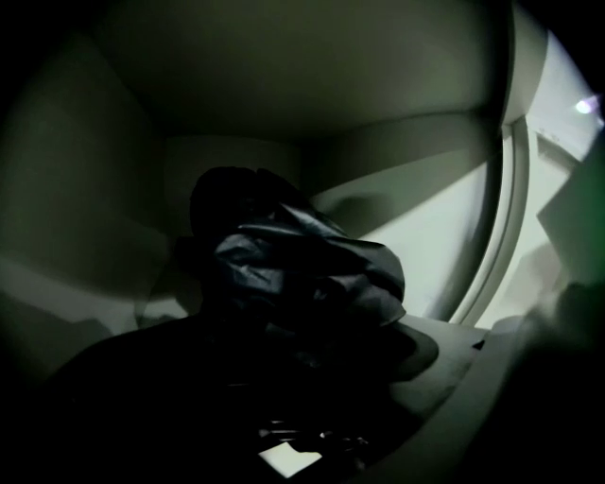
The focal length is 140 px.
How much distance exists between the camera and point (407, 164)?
156 millimetres

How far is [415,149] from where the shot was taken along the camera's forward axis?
0.466 feet

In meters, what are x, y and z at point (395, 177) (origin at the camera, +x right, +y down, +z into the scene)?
(0.136, -0.095, 0.177)

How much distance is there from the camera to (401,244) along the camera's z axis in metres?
0.19

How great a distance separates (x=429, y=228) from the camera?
150 mm

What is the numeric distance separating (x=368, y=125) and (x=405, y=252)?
220mm

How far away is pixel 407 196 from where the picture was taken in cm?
16.8

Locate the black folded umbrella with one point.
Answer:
(303, 265)

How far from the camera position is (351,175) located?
248 millimetres

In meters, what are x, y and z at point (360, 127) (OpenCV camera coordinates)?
(0.103, -0.205, 0.203)

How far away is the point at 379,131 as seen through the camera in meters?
0.18

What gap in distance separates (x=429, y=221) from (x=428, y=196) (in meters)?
0.03

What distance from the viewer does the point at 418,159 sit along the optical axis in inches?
5.63
